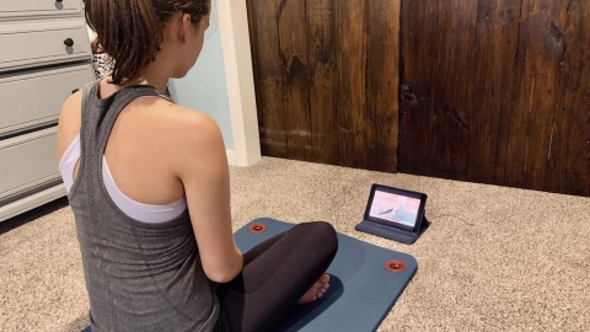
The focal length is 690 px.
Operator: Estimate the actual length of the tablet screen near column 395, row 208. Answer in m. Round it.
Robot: 0.2 m.
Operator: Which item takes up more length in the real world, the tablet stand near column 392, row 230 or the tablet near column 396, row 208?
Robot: The tablet stand.
